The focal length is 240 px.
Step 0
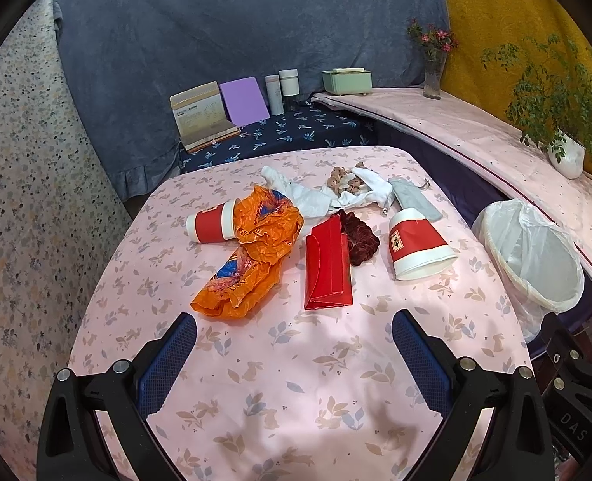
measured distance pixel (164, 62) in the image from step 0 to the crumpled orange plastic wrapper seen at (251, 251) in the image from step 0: 0.888 m.
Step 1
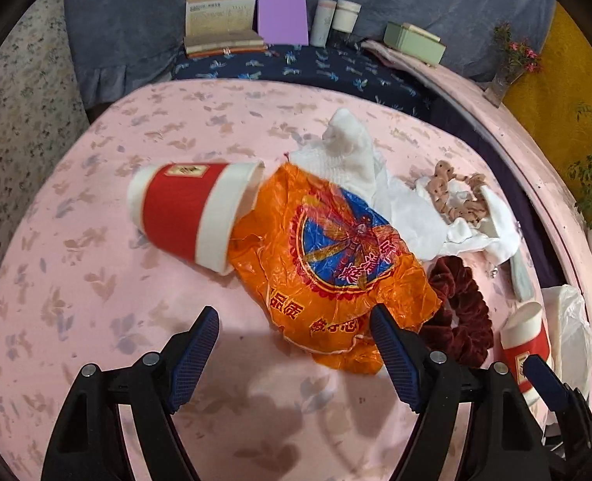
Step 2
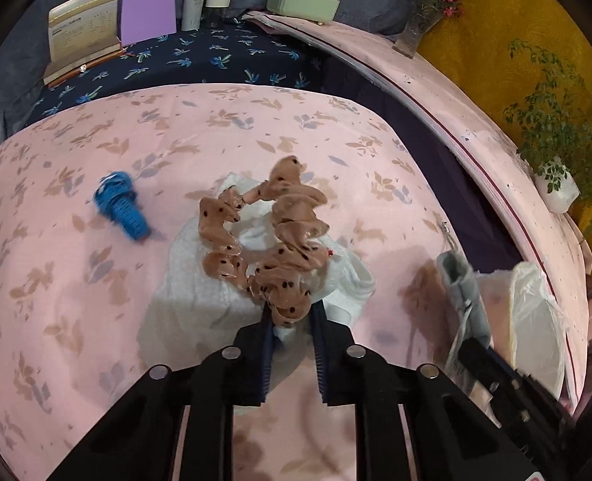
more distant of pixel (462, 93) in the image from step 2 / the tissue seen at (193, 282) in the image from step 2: Pixel (462, 93) in the image from step 2.
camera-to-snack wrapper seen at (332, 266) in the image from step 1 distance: 0.126 m.
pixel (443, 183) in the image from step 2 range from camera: 0.460 m.
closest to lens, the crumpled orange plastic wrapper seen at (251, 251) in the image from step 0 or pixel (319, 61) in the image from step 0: The crumpled orange plastic wrapper seen at (251, 251) in the image from step 0.
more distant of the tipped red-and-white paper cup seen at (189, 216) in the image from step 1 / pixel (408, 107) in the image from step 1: Pixel (408, 107) in the image from step 1.
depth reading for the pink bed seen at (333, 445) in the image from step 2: 0.098 m.
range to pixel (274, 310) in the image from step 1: 0.121 m.
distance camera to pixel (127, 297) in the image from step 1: 0.129 m.
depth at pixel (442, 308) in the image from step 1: 0.134 m.
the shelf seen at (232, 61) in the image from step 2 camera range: 0.376 m.
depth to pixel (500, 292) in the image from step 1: 0.177 m.
